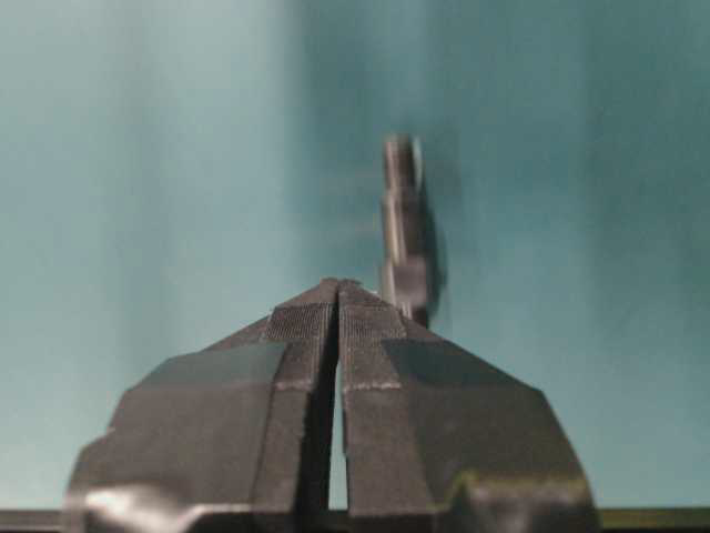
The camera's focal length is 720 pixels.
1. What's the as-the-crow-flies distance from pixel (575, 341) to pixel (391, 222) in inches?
3.0 inches
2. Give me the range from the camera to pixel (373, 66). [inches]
9.2 inches
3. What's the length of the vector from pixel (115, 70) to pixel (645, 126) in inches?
6.9 inches
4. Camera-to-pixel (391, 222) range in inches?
9.3 inches
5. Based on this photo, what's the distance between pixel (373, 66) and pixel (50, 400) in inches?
6.5 inches
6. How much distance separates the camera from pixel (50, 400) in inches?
10.3 inches
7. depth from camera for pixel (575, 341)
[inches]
9.8 inches
